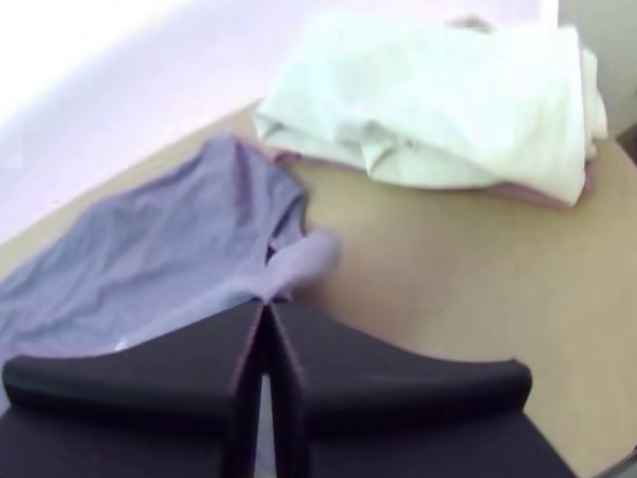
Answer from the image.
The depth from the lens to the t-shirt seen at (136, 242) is 39.5cm.
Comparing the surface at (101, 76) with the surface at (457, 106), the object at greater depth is the surface at (101, 76).
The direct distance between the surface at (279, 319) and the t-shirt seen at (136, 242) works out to 37.1cm.
